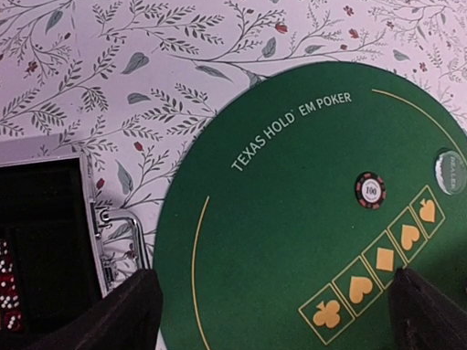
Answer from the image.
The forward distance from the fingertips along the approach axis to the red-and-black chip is 21.0 cm.
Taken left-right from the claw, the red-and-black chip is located 10.5 cm to the right.
